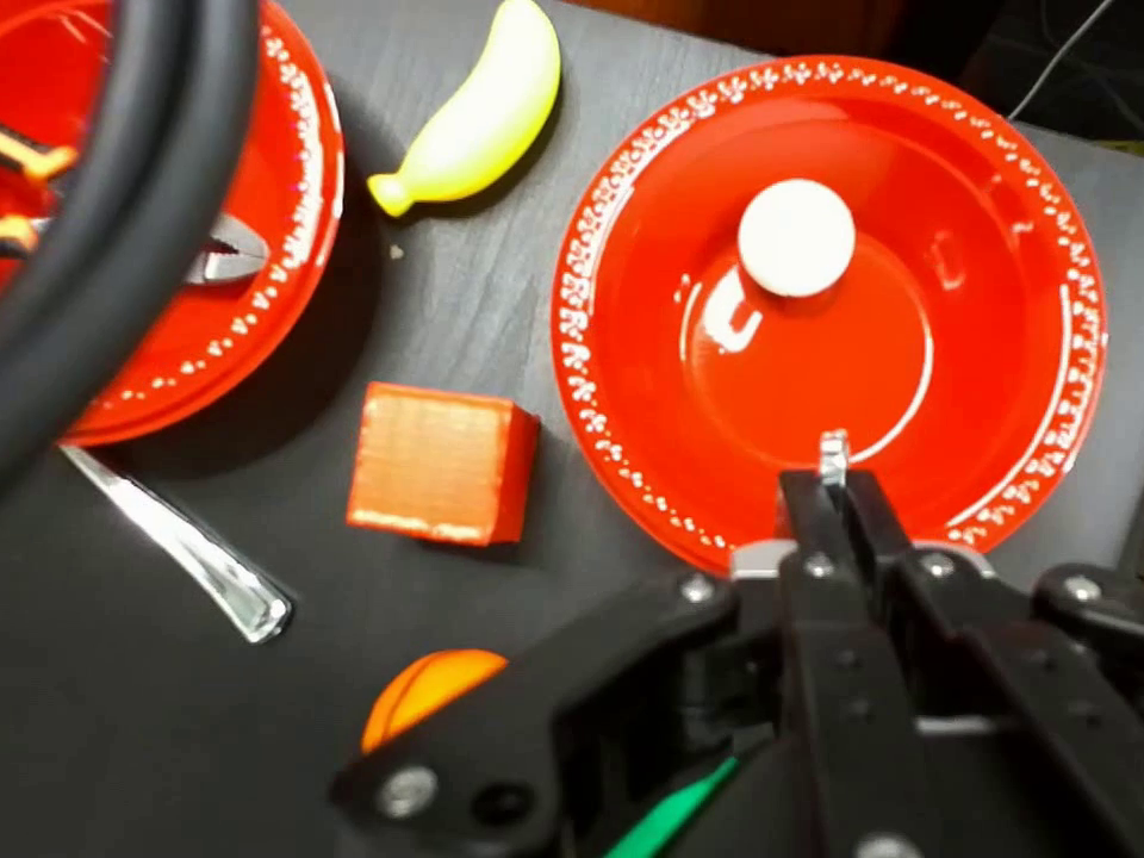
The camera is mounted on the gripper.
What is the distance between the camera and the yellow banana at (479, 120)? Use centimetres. It's 31.9 centimetres away.
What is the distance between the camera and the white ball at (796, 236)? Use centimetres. It's 31.2 centimetres away.
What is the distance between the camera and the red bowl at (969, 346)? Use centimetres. It's 31.4 centimetres away.
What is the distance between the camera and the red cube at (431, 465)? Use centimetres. It's 28.2 centimetres away.
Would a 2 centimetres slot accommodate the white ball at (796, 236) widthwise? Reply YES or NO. NO.
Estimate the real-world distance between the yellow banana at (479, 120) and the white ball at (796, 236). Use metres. Roughly 0.123 metres.
